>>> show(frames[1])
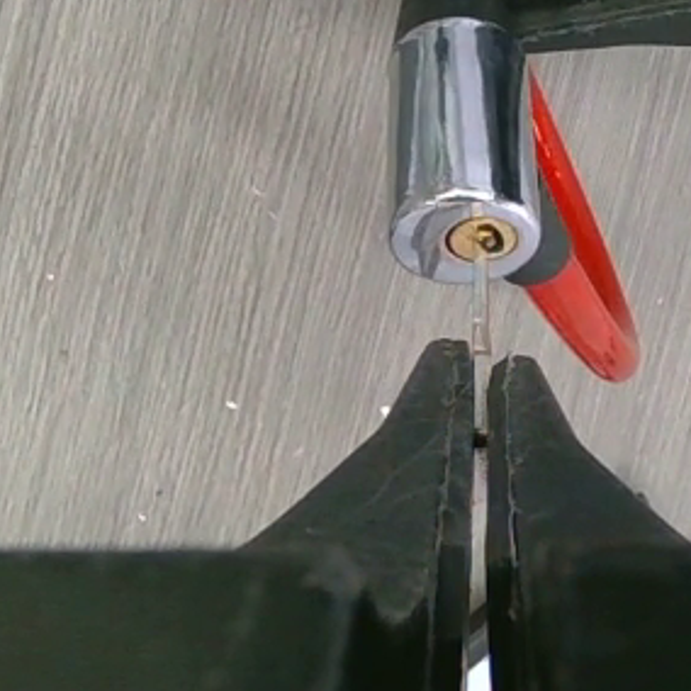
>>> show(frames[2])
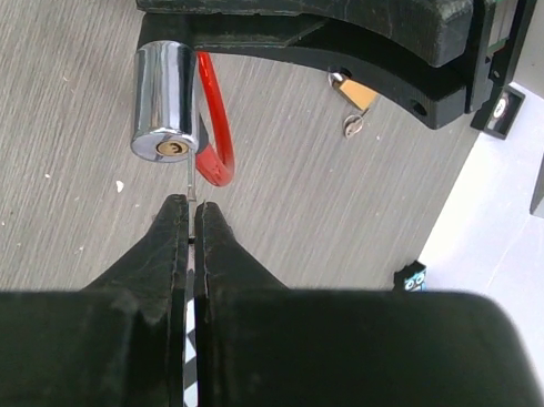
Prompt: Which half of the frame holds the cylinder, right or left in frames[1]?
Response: Right.

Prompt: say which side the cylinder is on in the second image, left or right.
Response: Left.

